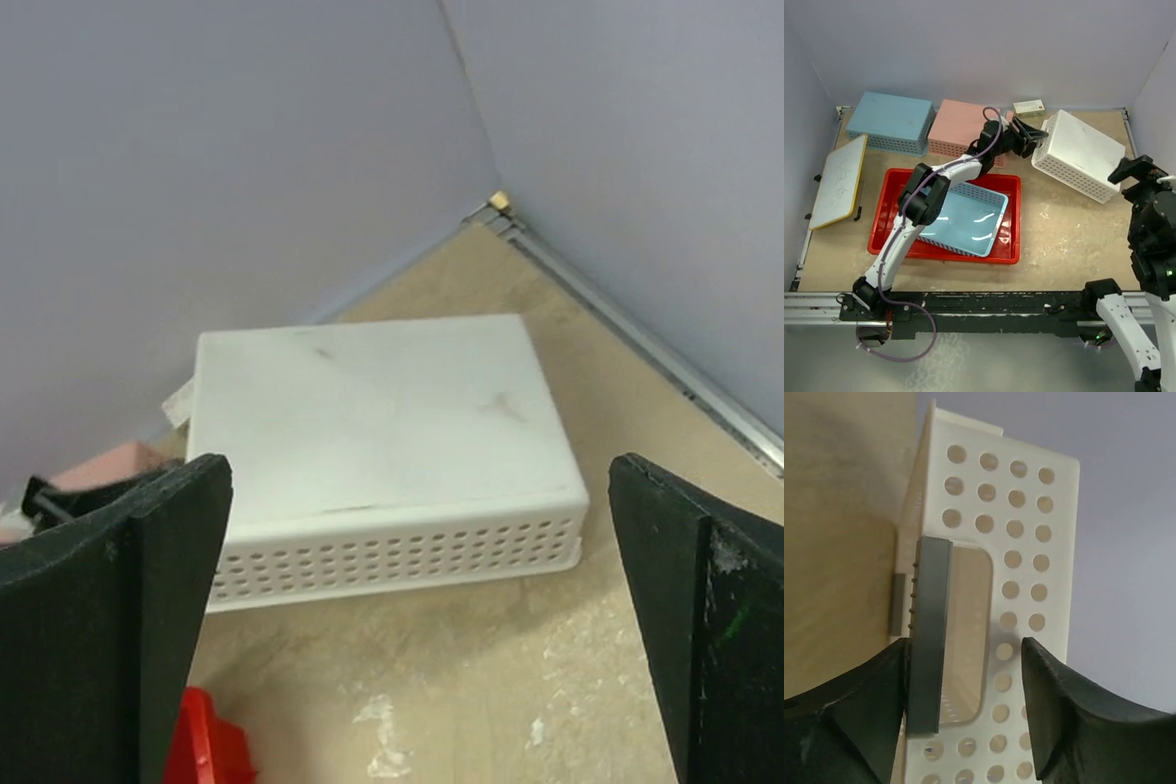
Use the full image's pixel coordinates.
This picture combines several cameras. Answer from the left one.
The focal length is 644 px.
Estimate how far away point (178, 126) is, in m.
0.595
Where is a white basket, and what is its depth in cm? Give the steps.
Location: (382, 410)
Edge pixels: (370, 324), (402, 589)
Span in the image = √((402 − 370)² + (589 − 324)²) = 267 px
Physical span ≈ 20.2 cm
Distance = focal length × physical span ÷ span in the image = 644 × 20.2 ÷ 267 = 48.7 cm
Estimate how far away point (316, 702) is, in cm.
50.6
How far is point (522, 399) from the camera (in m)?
0.470
